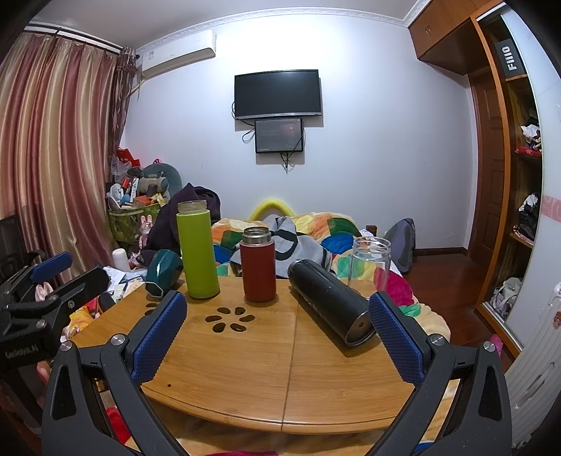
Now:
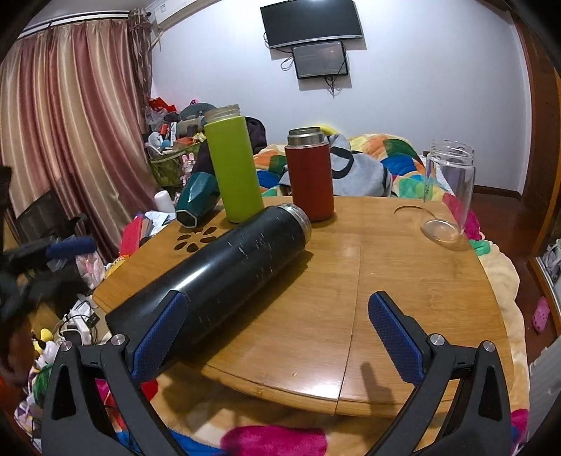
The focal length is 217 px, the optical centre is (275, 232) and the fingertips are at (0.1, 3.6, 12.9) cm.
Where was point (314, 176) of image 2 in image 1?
[261, 269]
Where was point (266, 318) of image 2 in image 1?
[228, 372]
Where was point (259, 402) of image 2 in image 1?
[225, 434]
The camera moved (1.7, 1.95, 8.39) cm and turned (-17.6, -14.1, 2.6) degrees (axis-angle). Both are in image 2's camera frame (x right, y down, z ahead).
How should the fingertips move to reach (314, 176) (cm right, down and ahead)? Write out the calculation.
Match in image 1: (261, 269)
Lens distortion: too large to triangulate
Depth: about 27.2 cm
Right of the camera: about 5.0 cm
Down from the camera: about -7.3 cm
From the fingertips = (right, down, depth) - fingertips = (5.0, -7.3, 27.2) - (0.1, 3.6, 12.9) = (4.9, -10.9, 14.3) cm
Would closing now pinch that exact spot? no
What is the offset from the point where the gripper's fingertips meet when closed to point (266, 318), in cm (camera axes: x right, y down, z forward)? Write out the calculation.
Match in image 1: (228, 372)
Lens distortion: too large to triangulate
Depth: about 17.9 cm
Right of the camera: about -0.8 cm
Down from the camera: about 7.4 cm
From the fingertips = (right, down, depth) - fingertips = (-0.8, 7.4, 17.9) - (0.1, 3.6, 12.9) = (-0.9, 3.8, 5.0) cm
Would closing now pinch that exact spot? no
